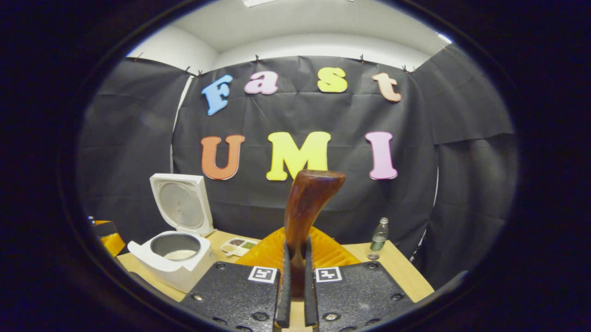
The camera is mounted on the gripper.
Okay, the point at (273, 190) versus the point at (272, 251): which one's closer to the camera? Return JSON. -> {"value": "point at (272, 251)"}
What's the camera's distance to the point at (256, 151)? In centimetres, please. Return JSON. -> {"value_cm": 80.6}
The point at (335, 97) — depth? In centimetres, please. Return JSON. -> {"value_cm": 75.3}
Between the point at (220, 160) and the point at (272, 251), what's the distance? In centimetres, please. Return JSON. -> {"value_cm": 84.2}
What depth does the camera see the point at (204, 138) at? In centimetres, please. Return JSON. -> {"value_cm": 80.3}
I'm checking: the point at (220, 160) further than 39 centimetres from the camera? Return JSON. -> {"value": true}
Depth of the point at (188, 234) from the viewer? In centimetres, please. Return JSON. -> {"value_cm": 37.3}
